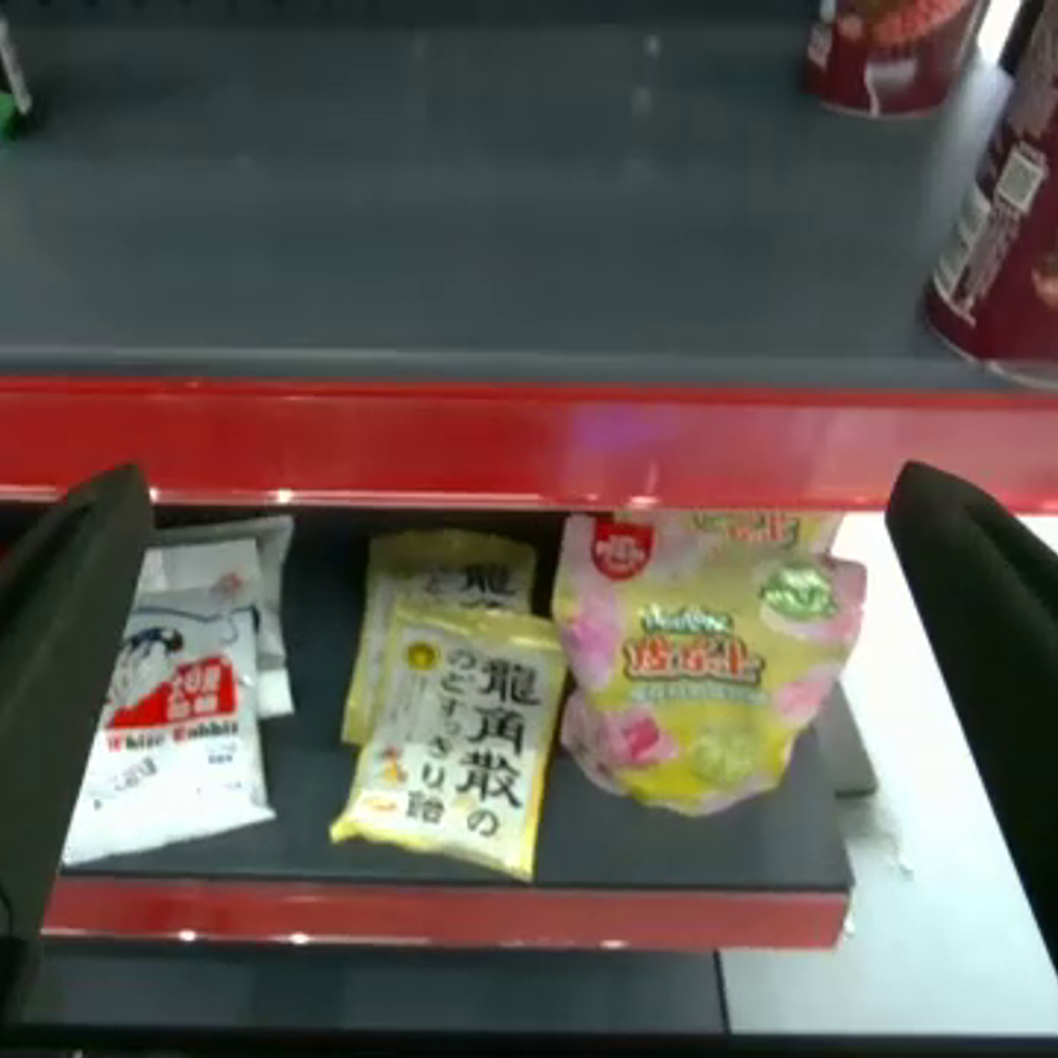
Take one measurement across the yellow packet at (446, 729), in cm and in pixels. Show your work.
Real span ≈ 11.6 cm
Edge pixels: (379, 716), (549, 751)
Span in pixels = sqrt((549 - 379)^2 + (751 - 716)^2) = 174 px
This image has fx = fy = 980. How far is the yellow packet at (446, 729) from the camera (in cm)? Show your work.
Distance = focal length * real span / span in pixels = 980 * 11.6 / 174 = 65.3 cm
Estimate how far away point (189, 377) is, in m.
0.302
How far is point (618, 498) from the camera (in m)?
0.309
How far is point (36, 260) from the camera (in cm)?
35.0
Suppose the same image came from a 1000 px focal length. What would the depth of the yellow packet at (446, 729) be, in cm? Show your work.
Distance = focal length * real span / span in pixels = 1000 * 11.6 / 174 = 66.7 cm
